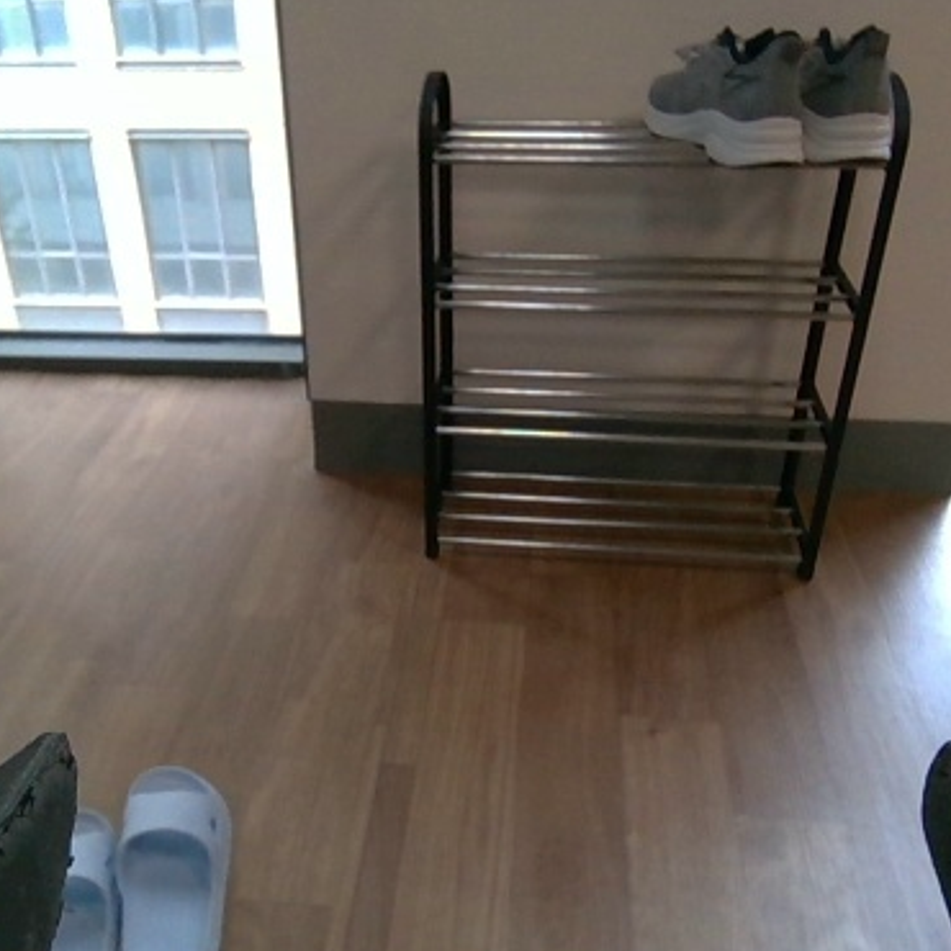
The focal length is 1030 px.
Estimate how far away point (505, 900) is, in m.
0.866
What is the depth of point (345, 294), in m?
1.320
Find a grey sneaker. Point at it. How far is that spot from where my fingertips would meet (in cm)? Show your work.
Where the fingertips would meet: pixel (497, 768), depth ≈ 10.0 cm
Grey sneaker: pixel (733, 96), depth ≈ 92.3 cm
Forward = object depth - fingertip depth = 92.3 - 10.0 = 82.3 cm
Right of the fingertips ≈ 28.0 cm
Down from the fingertips ≈ -42.4 cm
Distance = √(forward² + right² + down²) = √(82.3² + 28.0² + (-42.4)²) = 96.7 cm
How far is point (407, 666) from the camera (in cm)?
110.6
